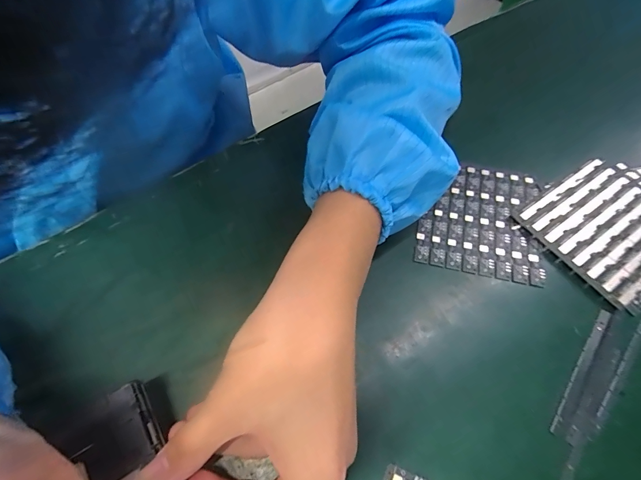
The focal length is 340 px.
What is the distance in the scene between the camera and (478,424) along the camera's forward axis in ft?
0.688

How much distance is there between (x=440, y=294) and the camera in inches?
9.76

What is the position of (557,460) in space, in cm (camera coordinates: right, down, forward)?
(14.0, 13.0, 20.0)

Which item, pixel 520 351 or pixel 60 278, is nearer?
pixel 520 351

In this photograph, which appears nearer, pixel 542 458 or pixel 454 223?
pixel 542 458

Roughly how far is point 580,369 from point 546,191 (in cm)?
14.3

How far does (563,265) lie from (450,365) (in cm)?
12.0

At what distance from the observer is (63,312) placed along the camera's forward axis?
0.256 meters

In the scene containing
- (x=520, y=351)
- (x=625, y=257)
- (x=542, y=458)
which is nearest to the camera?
(x=542, y=458)

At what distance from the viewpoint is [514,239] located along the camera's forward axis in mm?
268

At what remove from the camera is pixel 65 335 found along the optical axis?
0.821ft

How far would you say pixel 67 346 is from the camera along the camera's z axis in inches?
9.74

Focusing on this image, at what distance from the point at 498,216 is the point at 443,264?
0.067 meters

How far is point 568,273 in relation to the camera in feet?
0.834

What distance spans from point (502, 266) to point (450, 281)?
0.044 meters

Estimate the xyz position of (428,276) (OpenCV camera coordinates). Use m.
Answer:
(0.081, 0.027, 0.255)

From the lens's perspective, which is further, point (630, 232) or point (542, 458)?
point (630, 232)

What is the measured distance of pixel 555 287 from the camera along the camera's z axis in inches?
9.85

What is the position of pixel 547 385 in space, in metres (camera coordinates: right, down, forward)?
(0.146, 0.094, 0.219)

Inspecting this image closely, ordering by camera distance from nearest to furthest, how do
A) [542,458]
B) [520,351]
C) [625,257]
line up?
[542,458] → [520,351] → [625,257]

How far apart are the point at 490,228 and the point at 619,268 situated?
0.091 metres

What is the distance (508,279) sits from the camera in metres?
0.254

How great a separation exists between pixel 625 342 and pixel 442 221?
0.468ft
